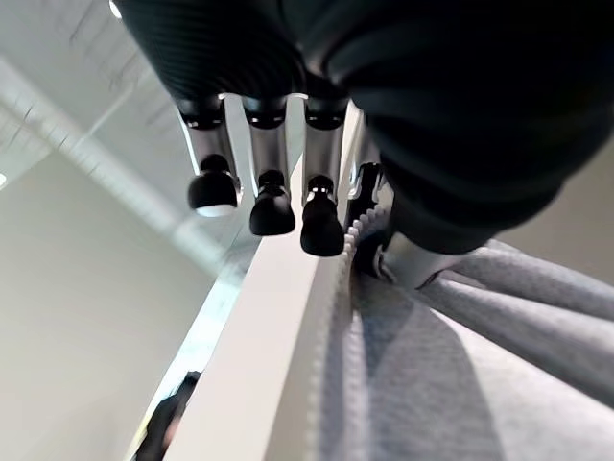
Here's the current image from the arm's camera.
farther from camera (the point at x=283, y=338 vs the point at x=480, y=426) ... The point at x=283, y=338.
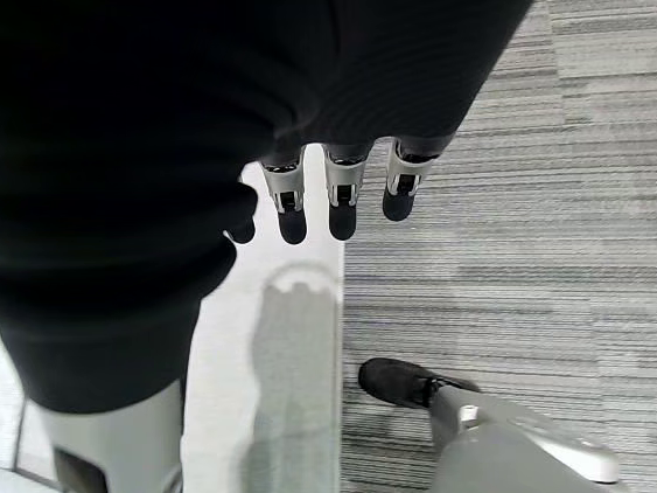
farther from camera (the point at x=388, y=391 vs the point at x=244, y=205) ... The point at x=388, y=391.
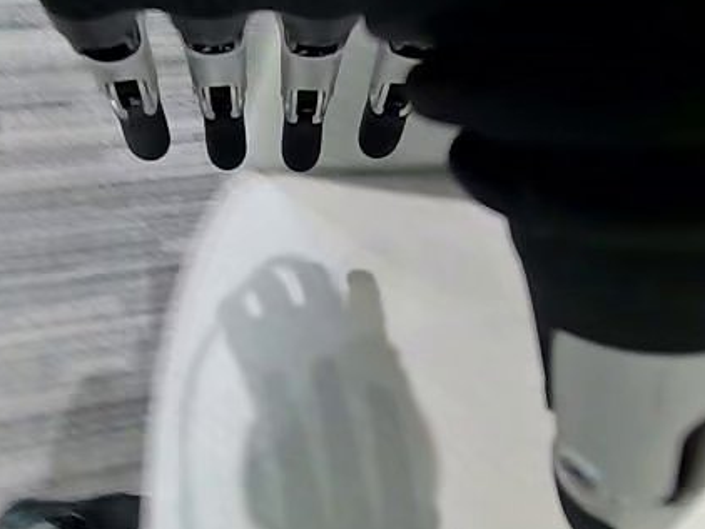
farther from camera (the point at x=679, y=124 vs the point at x=127, y=376) ... The point at x=127, y=376.
